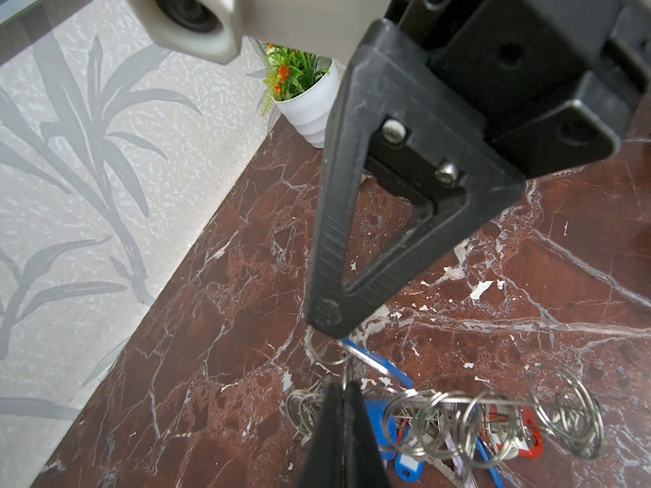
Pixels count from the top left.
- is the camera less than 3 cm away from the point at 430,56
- no
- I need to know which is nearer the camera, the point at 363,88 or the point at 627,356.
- the point at 363,88
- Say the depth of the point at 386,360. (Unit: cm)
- ~28.9 cm
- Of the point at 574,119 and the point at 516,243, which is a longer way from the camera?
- the point at 516,243
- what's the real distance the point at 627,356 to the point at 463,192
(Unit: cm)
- ~24.7 cm
